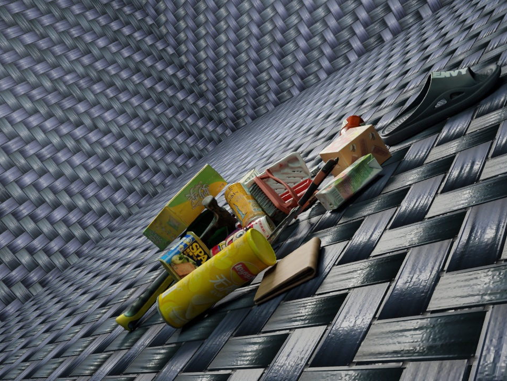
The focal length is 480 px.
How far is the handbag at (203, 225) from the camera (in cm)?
114.6
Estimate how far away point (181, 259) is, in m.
0.950
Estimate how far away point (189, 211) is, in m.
1.125
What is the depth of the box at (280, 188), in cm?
111.1
